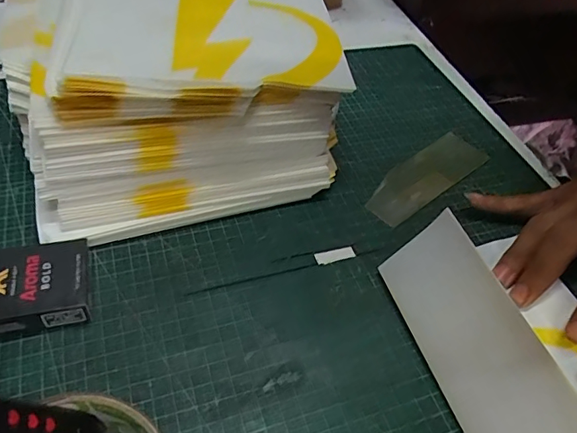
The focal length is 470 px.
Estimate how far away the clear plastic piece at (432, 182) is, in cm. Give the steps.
Opposite edges: (372, 213), (469, 143)
True size ≈ 9.4 cm
Apparent size = √((469 - 372)² + (213 - 143)²) = 120 px
Depth = focal length × true size / apparent size = 470 × 9.4 / 120 = 36.8 cm
